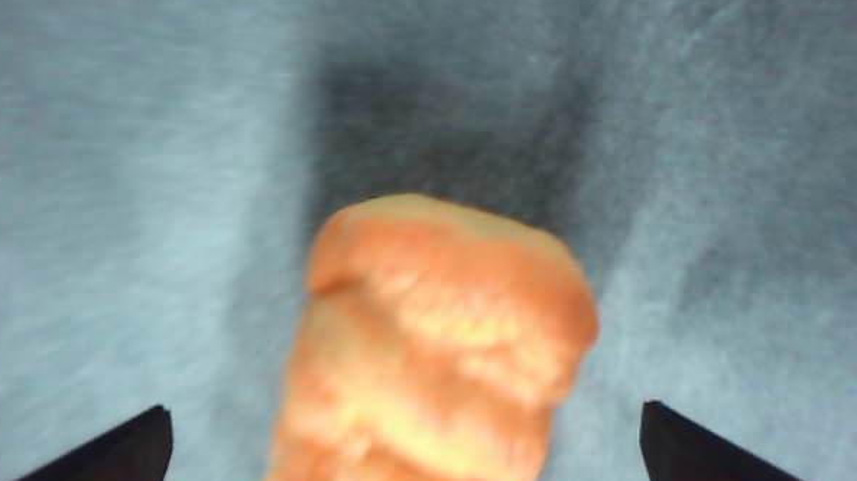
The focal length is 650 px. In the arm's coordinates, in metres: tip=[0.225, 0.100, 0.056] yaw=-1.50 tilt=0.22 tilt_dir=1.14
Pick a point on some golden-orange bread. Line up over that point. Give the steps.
Golden-orange bread: at (473, 280)
Spot straight below the gripper: (411, 424)
Gap right in the picture ≈ 0.011 m
Gap up in the picture ≈ 0.031 m
Picture right, in the arm's axes = (cos(yaw), sin(yaw)) = (cos(-1.50), sin(-1.50)) = (0.071, -0.997)
Picture up, in the arm's axes = (-sin(yaw), cos(yaw)) = (0.997, 0.071)
Move = gap right · picture right + gap up · picture up = 0.011 · (0.071, -0.997) + 0.031 · (0.997, 0.071) = (0.032, -0.009) m
New position = tip + move = (0.225, 0.100) + (0.032, -0.009) = (0.257, 0.091) m
Distance to move = √(0.032² + (-0.009)²) = 0.033 m
Lined up before moving (within 0.02 m)? 0.033 ≥ 0.02, so no
